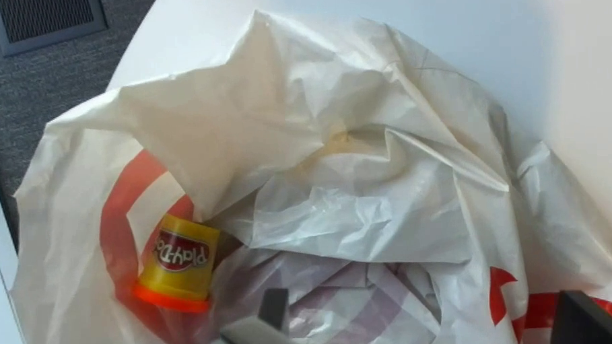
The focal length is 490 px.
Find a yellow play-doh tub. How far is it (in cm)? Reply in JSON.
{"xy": [178, 262], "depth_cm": 31.4}
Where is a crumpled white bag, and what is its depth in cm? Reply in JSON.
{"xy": [328, 81], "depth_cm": 26.8}
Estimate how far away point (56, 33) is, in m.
1.066
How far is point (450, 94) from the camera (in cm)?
27.4
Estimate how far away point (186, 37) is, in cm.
33.5
